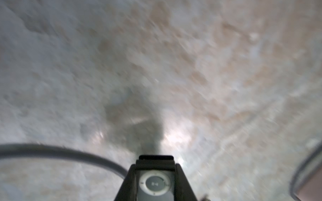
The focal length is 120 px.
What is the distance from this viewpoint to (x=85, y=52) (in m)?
0.07

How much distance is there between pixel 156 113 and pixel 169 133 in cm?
2.3

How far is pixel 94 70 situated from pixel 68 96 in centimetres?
2.4

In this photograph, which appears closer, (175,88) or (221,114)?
(175,88)

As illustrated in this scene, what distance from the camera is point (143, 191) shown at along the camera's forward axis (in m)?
0.08

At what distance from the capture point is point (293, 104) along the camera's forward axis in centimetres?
13.5

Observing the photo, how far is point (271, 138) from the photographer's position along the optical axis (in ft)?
0.49

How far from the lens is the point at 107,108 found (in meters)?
0.09

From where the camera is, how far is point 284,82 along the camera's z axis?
0.12m

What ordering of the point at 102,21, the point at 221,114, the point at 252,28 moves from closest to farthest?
the point at 102,21 < the point at 252,28 < the point at 221,114

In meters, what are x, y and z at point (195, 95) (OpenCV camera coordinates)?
(0.029, -0.004, 0.101)

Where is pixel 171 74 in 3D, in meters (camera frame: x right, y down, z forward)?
(0.008, -0.018, 0.089)

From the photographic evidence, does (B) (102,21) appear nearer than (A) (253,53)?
Yes

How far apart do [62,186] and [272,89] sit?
0.700 feet

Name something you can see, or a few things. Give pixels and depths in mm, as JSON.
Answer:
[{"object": "silver click wheel", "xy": [155, 185], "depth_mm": 76}]

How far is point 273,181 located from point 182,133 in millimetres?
192

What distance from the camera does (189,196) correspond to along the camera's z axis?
6.5 cm

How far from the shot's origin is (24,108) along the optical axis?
73 mm
